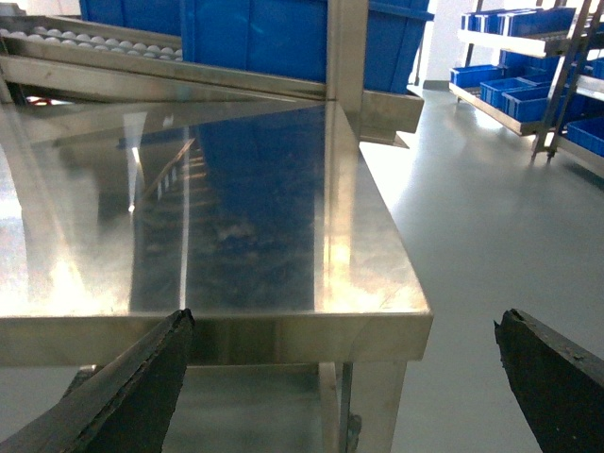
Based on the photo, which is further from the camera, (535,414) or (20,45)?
(20,45)

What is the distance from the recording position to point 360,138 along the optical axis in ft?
2.608

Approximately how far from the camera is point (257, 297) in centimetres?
21.6

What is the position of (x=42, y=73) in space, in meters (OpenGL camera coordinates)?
(-0.476, 0.288, -0.671)

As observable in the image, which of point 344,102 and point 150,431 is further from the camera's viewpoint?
point 344,102

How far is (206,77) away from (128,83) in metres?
0.138

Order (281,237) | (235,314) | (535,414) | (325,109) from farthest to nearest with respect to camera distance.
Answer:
(325,109) > (281,237) > (235,314) > (535,414)

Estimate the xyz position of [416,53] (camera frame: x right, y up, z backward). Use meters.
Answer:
(0.210, 0.352, -0.732)

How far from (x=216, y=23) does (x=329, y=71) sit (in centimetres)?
24.4

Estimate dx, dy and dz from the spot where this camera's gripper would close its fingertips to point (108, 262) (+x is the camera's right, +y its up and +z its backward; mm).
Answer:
(-140, 4, -144)

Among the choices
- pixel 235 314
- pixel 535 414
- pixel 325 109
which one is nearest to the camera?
pixel 535 414

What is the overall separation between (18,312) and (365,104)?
679mm

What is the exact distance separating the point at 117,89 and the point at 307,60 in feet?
1.182

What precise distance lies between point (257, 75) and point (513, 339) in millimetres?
712

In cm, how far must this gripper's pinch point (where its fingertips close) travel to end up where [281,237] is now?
17.8

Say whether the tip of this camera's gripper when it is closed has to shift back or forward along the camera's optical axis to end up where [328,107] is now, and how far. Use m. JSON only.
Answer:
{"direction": "forward", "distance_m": 0.553}

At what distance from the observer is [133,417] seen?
73mm

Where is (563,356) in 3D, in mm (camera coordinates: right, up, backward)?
(54, -26, -79)

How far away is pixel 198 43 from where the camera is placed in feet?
2.415

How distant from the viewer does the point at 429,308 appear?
20.8 centimetres

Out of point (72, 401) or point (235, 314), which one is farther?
point (235, 314)

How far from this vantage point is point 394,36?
2.350 ft

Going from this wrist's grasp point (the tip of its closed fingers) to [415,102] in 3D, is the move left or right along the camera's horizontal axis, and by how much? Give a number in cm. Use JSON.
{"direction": "right", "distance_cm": 20.3}

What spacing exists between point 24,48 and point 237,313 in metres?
0.787

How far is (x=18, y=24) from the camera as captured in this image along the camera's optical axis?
94.4cm

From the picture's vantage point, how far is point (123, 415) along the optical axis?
0.228 ft

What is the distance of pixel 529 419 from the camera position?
0.283 ft
